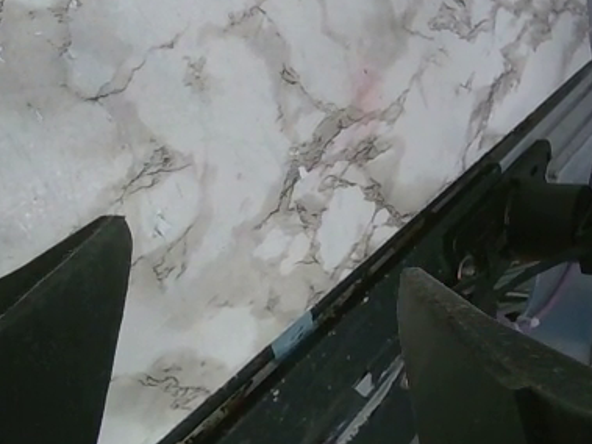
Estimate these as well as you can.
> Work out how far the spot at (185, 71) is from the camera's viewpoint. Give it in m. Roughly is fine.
0.27 metres
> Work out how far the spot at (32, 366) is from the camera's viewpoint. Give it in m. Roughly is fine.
0.09 metres
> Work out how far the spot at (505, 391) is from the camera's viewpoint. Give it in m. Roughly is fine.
0.08 metres
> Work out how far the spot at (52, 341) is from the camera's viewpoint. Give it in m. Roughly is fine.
0.10 metres
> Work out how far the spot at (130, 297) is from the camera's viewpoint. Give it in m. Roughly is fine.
0.25 metres
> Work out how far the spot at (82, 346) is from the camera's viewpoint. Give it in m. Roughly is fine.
0.11 metres
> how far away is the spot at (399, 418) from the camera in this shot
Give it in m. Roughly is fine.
0.41 metres
